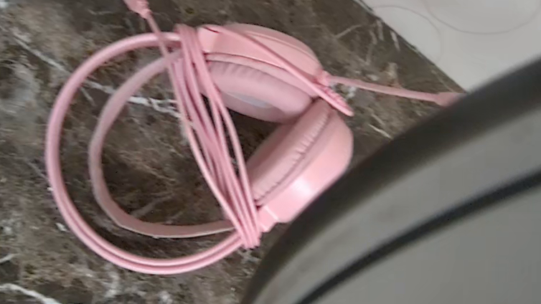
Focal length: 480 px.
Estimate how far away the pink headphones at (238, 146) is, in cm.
34.3
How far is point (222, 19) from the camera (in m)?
0.440
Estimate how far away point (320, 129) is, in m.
0.356
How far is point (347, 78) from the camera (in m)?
0.484
